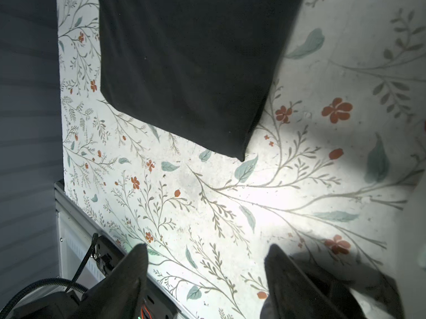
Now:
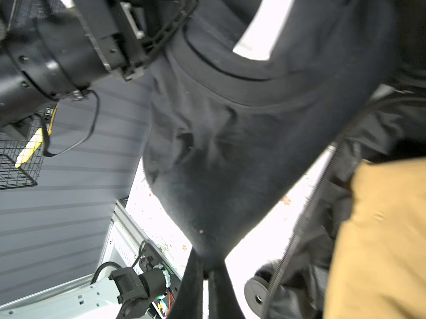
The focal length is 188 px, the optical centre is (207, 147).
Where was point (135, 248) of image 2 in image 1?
[89, 244]
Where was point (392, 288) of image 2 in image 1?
out of view
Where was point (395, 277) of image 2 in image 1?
out of view
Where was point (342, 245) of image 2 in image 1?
out of view
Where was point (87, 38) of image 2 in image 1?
out of view
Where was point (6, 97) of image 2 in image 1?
out of view
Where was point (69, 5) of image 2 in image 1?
out of view
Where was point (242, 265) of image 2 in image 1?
[248, 258]
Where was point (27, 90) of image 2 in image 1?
out of view
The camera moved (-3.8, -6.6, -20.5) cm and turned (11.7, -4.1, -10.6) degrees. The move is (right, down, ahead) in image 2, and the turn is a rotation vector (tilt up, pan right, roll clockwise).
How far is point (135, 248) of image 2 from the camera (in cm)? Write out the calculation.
Match in image 1: (89, 244)
Lens distortion: small, but non-square pixels can throw off triangulation
Depth ≈ 57.7 cm
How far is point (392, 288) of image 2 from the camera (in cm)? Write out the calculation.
Match in image 1: out of view, so can't triangulate
Depth ≈ 20.6 cm
